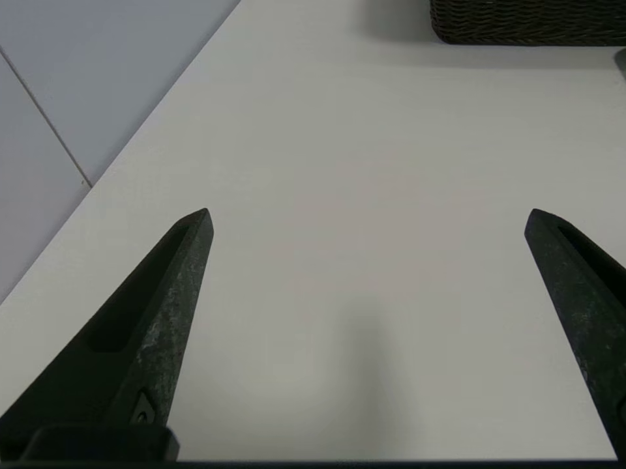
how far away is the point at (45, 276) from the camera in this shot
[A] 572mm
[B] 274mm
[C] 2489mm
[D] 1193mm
B
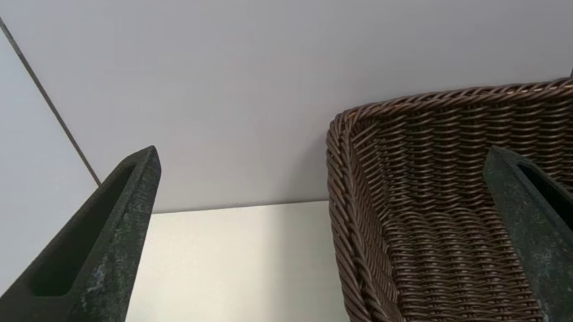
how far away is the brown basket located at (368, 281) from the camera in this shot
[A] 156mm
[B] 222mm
B
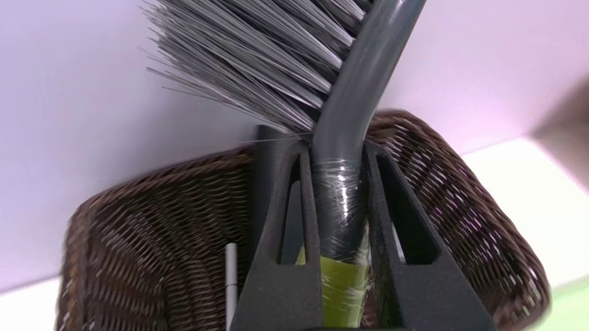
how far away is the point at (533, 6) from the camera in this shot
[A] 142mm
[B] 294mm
B
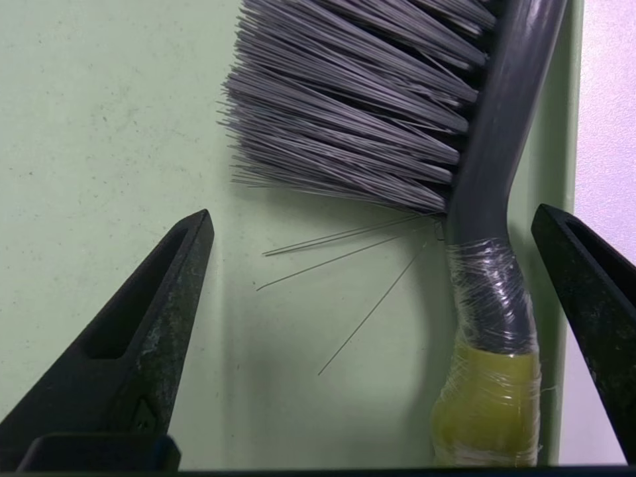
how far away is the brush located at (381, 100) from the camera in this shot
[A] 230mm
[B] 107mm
B
